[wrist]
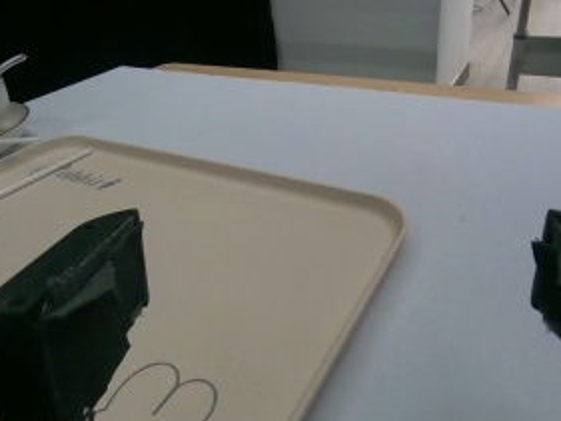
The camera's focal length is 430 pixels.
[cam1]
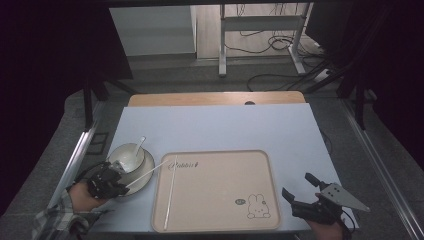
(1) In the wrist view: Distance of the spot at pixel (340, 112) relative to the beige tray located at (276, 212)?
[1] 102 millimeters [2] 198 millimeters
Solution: 2
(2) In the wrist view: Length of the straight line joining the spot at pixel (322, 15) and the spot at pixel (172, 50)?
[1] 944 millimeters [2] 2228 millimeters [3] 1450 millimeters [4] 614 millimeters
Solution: 4
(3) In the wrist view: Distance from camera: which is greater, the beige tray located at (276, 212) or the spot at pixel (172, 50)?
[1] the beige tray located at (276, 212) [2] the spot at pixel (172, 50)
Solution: 2
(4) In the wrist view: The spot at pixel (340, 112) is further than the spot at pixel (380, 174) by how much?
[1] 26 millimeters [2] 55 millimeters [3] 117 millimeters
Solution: 3
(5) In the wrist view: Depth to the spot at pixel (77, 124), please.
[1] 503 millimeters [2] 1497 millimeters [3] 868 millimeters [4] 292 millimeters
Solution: 1
